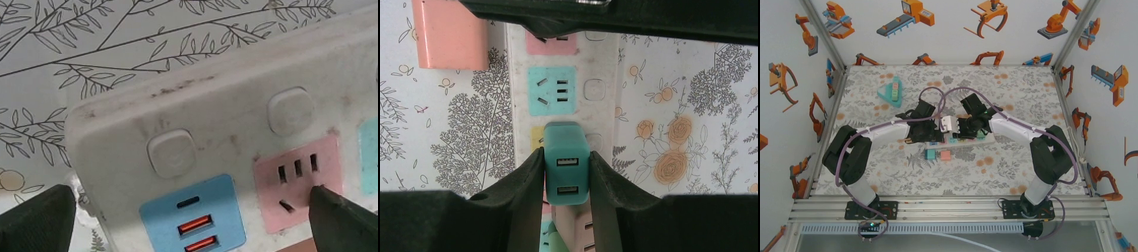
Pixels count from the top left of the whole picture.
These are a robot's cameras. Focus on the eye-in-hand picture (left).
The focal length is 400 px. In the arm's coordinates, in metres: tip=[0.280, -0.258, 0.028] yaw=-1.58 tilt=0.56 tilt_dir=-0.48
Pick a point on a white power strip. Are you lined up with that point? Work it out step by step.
White power strip: pixel (231, 101)
Where the gripper would land: (189, 193)
Error right in the image: about 0.011 m
Error up in the image: about 0.037 m
Image right, in the arm's axes = (cos(yaw), sin(yaw)) = (cos(-1.58), sin(-1.58)) = (-0.009, -1.000)
Image up, in the arm's axes = (-sin(yaw), cos(yaw)) = (1.000, -0.009)
Move = error right * image right + error up * image up = 0.011 * (-0.009, -1.000) + 0.037 * (1.000, -0.009) = (0.037, -0.011) m
Goal = tip + move = (0.280, -0.258) + (0.037, -0.011) = (0.317, -0.269) m
Distance to move = sqrt(0.037^2 + (-0.011)^2) = 0.039 m
Lined up (within 0.02 m)? 0.039 >= 0.02, so no
